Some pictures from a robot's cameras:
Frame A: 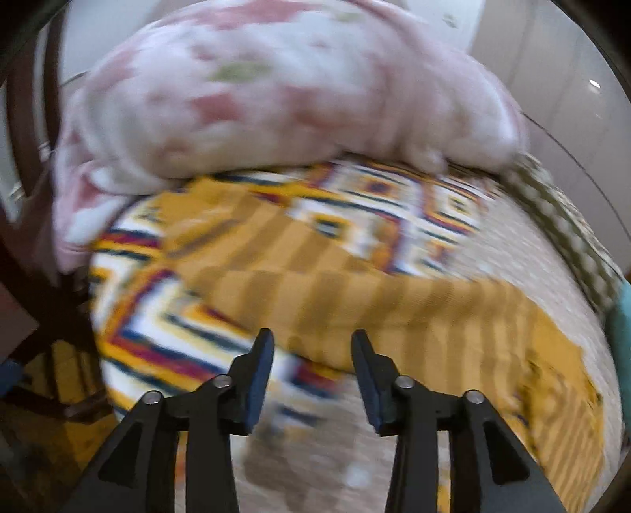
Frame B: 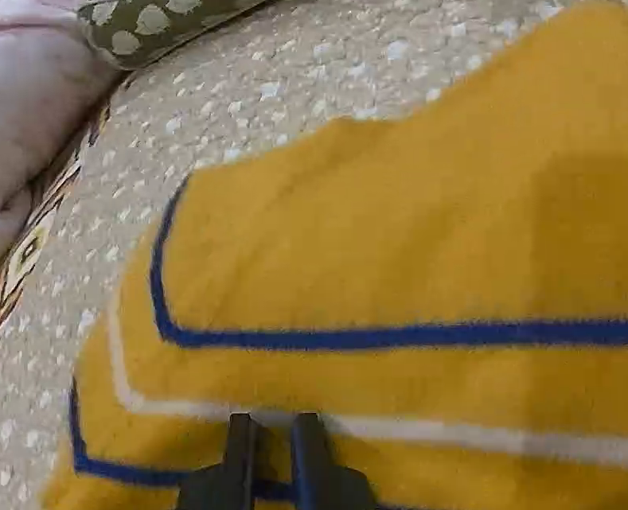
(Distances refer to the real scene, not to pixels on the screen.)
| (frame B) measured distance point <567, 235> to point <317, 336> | 3 inches |
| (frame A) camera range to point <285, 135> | 10 inches |
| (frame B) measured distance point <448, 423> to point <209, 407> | 3 inches |
